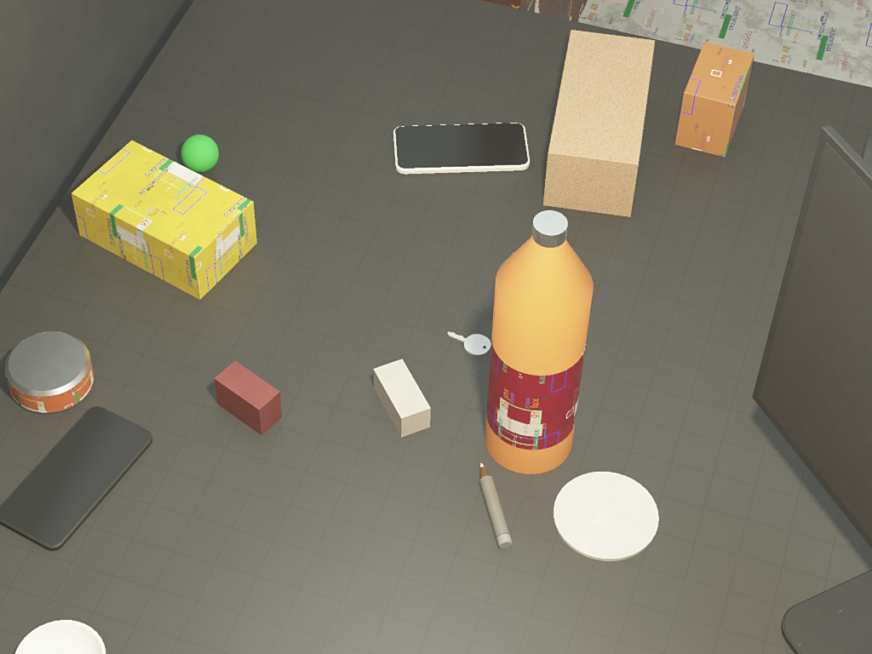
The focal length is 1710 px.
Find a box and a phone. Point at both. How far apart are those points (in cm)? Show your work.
Box: at (165, 219), depth ≈ 181.5 cm
Phone: at (74, 478), depth ≈ 166.8 cm
Offset across the image ≈ 26.9 cm
Depth offset = 181.5 − 166.8 = 14.7 cm
Total distance = √(offset across the image² + depth offset²) = √(26.9² + 14.7²) = 30.7 cm
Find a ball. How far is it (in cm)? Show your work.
Location: (199, 153)
Opposite edges: (186, 140), (212, 166)
Apparent size = √((212 − 186)² + (166 − 140)²) = 37 px
Real size ≈ 4.1 cm
Distance from the camera = focal length × real size / apparent size = 1710 × 4.1 / 37 = 189.5 cm
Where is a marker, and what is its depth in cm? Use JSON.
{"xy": [495, 509], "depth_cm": 164.7}
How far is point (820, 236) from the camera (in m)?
1.436
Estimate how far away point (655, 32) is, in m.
3.297
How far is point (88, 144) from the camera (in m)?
2.109
